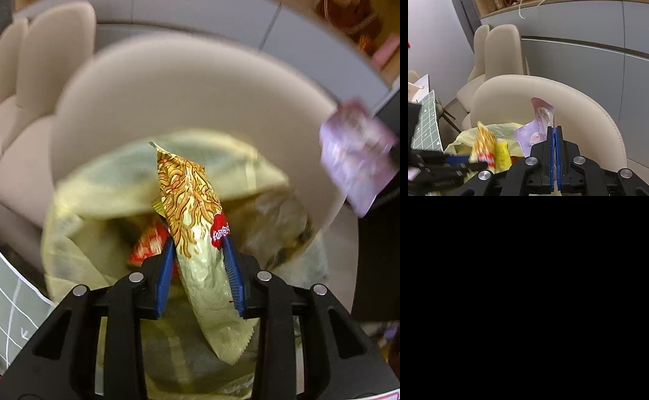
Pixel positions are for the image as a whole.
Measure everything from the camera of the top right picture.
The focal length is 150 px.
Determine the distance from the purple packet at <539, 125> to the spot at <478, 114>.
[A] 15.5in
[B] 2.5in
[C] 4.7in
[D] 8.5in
D
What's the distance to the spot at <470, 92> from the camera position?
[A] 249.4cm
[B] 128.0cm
B
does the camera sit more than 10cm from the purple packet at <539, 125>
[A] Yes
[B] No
A
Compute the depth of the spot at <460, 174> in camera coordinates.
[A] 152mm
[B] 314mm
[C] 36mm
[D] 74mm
A
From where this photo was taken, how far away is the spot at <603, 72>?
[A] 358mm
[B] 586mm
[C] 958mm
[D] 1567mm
B
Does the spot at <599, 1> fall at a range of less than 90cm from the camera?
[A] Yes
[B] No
A
